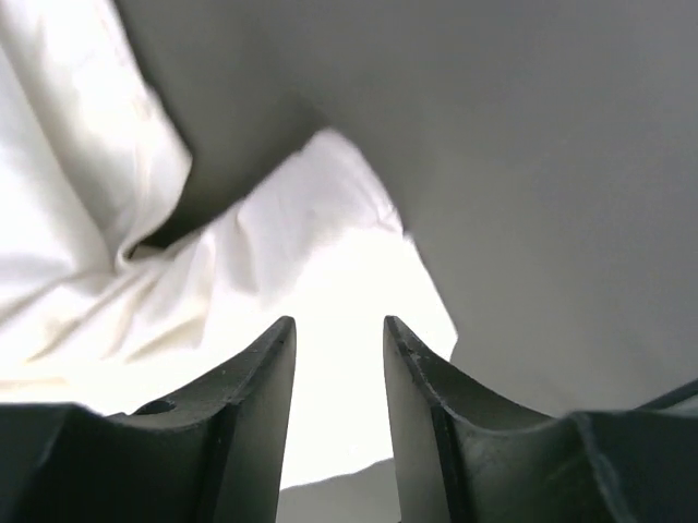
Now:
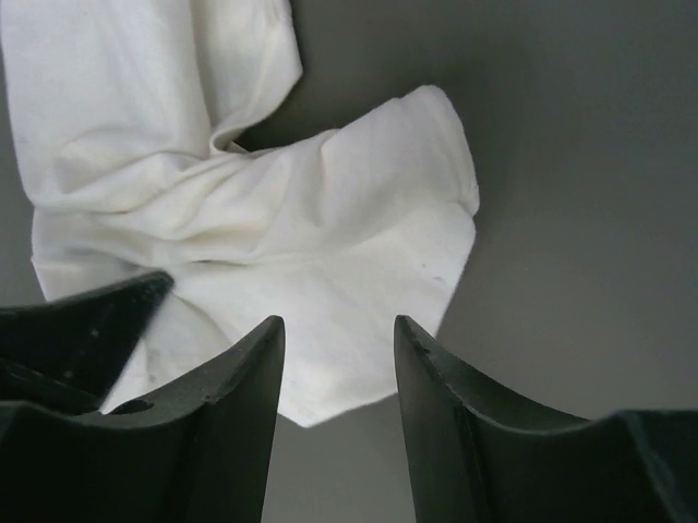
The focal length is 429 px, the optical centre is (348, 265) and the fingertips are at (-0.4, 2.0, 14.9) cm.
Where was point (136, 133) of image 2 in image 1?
[18, 272]
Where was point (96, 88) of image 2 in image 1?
out of view
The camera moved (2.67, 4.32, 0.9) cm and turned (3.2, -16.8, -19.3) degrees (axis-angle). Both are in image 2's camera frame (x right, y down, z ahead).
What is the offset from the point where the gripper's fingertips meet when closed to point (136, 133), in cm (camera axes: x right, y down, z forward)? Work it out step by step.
Match in image 1: (18, 272)
Lens distortion: small
With the camera's turn undone = (18, 272) rotated by (-3.2, 16.8, 19.3) degrees = (194, 219)
Parallax in y = 219 - 133 = 86 px
Pixels from centre = 219 - 265 = -46 px
Depth = (focal length * move down - pixels from centre * move ahead) / parallax = (429 * 4.32 - (-46) * 0.9) / 86 = (1853.28 - (-41.4)) / 86 = 1894.68 / 86 = 22.0 cm
Right of the camera = (x - centre x) * depth / focal length = (136 - 348) * 22.0 / 429 = -10.9 cm
Down from the camera = (y - centre y) * depth / focal length = (133 - 265) * 22.0 / 429 = -6.8 cm
From the fingertips = (right, down, depth) - fingertips = (-10.9, -6.8, 22.0) - (-0.4, 2.0, 14.9) = (-10.5, -8.8, 7.1) cm
Would closing now pinch that exact spot? no
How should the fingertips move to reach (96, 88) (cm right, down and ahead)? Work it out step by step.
Match in image 1: out of view, so can't triangulate
Estimated depth: about 24.4 cm
Right of the camera: about -14.6 cm
Down from the camera: about -10.2 cm
From the fingertips = (right, down, depth) - fingertips = (-14.6, -10.2, 24.4) - (-0.4, 2.0, 14.9) = (-14.2, -12.2, 9.5) cm
Would closing now pinch that exact spot? no
